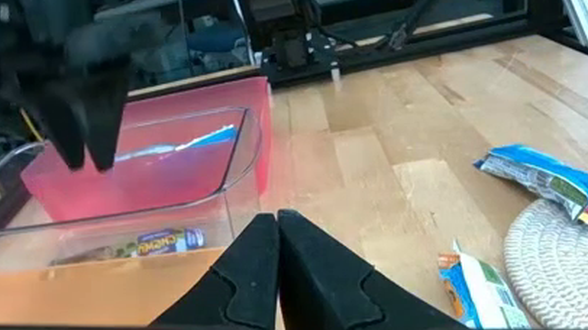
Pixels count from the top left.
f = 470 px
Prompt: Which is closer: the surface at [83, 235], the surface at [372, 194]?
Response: the surface at [83, 235]

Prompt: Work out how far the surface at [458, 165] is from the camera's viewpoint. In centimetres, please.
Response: approx. 46.0 cm

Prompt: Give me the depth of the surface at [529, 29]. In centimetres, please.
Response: approx. 75.7 cm

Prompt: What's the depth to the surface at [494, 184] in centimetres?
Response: approx. 42.1 cm

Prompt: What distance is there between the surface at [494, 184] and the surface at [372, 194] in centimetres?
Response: approx. 10.1 cm

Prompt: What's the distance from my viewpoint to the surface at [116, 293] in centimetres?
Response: approx. 27.9 cm

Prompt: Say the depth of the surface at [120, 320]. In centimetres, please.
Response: approx. 28.3 cm

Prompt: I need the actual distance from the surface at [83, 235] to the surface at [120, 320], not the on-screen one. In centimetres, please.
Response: approx. 6.6 cm

